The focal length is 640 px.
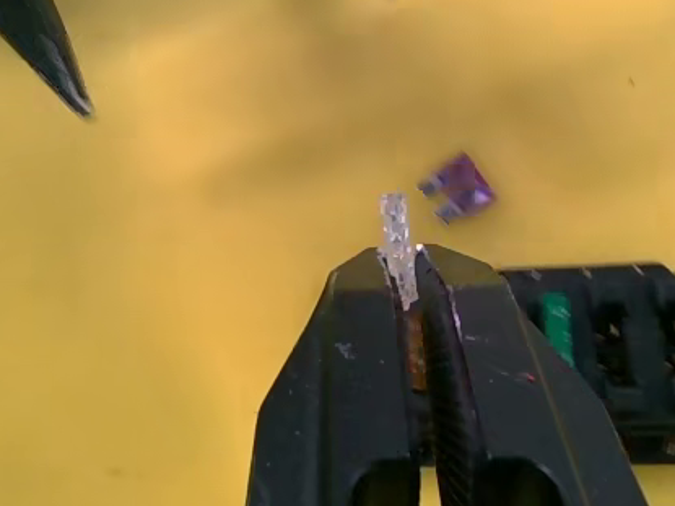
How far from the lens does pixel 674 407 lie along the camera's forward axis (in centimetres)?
15.4

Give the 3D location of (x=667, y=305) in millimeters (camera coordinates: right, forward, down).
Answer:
(83, 162, 13)

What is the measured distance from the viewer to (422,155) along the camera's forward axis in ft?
0.68

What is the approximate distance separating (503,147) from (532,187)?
0.02m

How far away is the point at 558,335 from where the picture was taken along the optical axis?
0.495 feet

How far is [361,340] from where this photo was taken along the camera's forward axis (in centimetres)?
7.0

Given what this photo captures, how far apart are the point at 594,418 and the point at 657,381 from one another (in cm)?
10.6

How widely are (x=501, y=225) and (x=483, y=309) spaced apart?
0.13 meters

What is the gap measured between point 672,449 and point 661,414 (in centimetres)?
1.5

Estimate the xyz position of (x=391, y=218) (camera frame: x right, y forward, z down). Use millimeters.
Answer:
(9, 106, -6)

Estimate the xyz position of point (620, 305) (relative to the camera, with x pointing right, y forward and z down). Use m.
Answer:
(0.072, 0.163, 0.013)

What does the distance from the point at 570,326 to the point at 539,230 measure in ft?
0.14

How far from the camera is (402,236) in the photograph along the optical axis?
0.10 meters

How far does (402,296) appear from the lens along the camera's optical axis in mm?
93

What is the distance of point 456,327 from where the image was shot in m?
0.07

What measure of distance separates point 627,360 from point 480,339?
0.347 ft

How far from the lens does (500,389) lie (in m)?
0.07

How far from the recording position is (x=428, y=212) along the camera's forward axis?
0.20m
